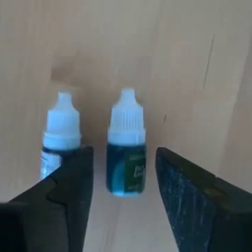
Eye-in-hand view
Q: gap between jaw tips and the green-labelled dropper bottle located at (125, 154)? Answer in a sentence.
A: The gap from the gripper tips to the green-labelled dropper bottle located at (125, 154) is around 1 cm.
